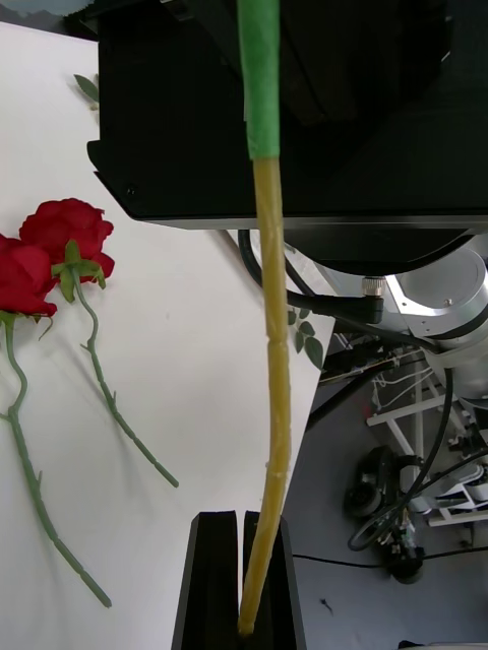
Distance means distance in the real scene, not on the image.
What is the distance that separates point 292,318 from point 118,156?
2.388 ft

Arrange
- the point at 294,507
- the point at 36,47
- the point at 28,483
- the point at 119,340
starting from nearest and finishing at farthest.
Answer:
1. the point at 28,483
2. the point at 119,340
3. the point at 36,47
4. the point at 294,507

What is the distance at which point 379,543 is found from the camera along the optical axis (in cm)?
227.6

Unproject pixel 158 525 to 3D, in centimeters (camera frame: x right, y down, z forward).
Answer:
(-8.1, 19.6, 38.6)

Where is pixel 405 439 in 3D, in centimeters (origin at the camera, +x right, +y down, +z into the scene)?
(120.9, 84.6, 293.9)

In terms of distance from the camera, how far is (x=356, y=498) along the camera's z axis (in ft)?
7.271

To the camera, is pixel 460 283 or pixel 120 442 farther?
pixel 120 442

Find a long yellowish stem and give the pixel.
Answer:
(270, 386)

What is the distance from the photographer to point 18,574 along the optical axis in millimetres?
283

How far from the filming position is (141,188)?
9.3 cm

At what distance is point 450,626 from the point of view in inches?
103.37

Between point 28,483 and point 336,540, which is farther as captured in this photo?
point 336,540

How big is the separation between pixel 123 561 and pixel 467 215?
1.261 feet

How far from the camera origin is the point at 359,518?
2.262 m

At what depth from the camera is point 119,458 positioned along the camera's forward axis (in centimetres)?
38.3

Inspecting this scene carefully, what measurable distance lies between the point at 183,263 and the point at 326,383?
0.697 metres

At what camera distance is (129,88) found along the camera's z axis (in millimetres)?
90
